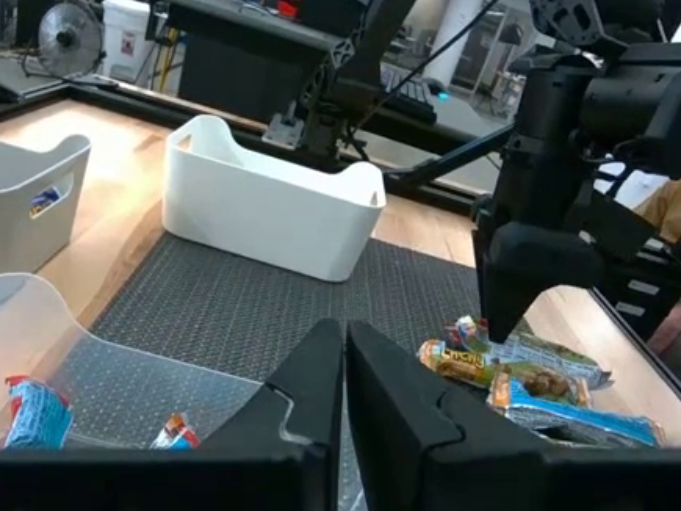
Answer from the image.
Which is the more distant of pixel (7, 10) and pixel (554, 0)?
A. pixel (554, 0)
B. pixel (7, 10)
B

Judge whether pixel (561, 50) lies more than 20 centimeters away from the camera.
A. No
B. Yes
B

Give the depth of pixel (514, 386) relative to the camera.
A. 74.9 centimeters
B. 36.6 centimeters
B

